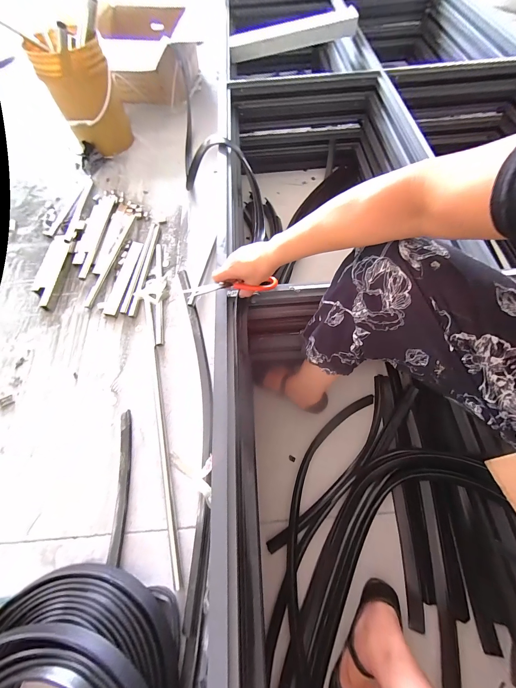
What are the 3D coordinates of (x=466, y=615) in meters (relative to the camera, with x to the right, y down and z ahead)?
(0.427, 0.557, 0.545)

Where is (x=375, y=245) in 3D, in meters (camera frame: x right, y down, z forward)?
(0.148, -0.124, 0.334)

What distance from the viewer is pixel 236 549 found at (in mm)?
414

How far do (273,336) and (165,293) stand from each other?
0.484m

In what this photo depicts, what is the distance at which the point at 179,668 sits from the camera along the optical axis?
1.722ft

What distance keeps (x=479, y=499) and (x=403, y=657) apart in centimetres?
32.0

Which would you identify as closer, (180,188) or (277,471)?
(277,471)

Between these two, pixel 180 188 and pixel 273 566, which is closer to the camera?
pixel 273 566

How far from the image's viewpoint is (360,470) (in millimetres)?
658

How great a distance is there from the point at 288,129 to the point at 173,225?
2.097 feet

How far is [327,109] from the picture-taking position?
1.082 m

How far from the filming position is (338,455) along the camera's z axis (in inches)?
30.39

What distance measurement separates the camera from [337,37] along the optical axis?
117.0cm

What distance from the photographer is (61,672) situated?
0.474m

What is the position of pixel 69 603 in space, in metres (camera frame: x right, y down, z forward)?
(-0.391, 0.538, 0.552)

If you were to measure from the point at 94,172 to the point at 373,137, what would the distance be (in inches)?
48.74

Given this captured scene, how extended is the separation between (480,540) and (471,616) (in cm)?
15.5

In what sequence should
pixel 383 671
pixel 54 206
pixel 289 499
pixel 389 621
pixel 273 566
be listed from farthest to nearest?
1. pixel 54 206
2. pixel 289 499
3. pixel 273 566
4. pixel 389 621
5. pixel 383 671

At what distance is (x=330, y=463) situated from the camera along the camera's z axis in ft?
2.523

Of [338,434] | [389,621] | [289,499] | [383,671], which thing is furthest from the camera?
[338,434]

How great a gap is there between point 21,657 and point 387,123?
1.722 m

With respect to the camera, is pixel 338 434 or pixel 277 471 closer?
pixel 277 471

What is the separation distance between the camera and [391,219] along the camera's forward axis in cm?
29.4
